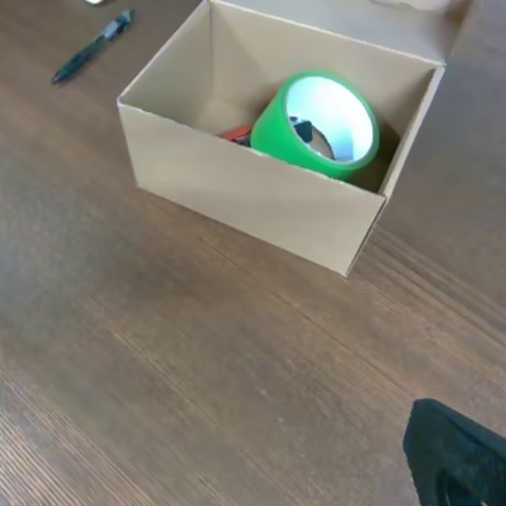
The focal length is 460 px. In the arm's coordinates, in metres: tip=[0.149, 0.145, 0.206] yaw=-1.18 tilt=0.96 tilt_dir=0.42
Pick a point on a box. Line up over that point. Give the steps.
Box: pixel (246, 41)
Going straight down, the gripper lands at: (206, 485)
Error right in the picture ≈ 0.038 m
Error up in the picture ≈ 0.342 m
Picture right, in the arm's axes = (cos(yaw), sin(yaw)) = (cos(-1.18), sin(-1.18)) = (0.381, -0.925)
Picture up, in the arm's axes = (-sin(yaw), cos(yaw)) = (0.925, 0.381)
Move = error right × picture right + error up × picture up = 0.038 × (0.381, -0.925) + 0.342 × (0.925, 0.381) = (0.331, 0.095) m
Target = tip + move = (0.149, 0.145) + (0.331, 0.095) = (0.480, 0.240) m
Distance to move = √(0.331² + 0.095²) = 0.344 m
Lined up already (within 0.02 m)? 0.344 ≥ 0.02, so no
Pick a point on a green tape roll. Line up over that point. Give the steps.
Green tape roll: pixel (315, 97)
Going straight down, the gripper lands at: (206, 485)
Error right in the picture ≈ 0.089 m
Error up in the picture ≈ 0.275 m
Picture right, in the arm's axes = (cos(yaw), sin(yaw)) = (cos(-1.18), sin(-1.18)) = (0.381, -0.925)
Picture up, in the arm's axes = (-sin(yaw), cos(yaw)) = (0.925, 0.381)
Move = error right × picture right + error up × picture up = 0.089 × (0.381, -0.925) + 0.275 × (0.925, 0.381) = (0.288, 0.022) m
Target = tip + move = (0.149, 0.145) + (0.288, 0.022) = (0.437, 0.167) m
Distance to move = √(0.288² + 0.022²) = 0.289 m
Lined up already (within 0.02 m)? 0.289 ≥ 0.02, so no
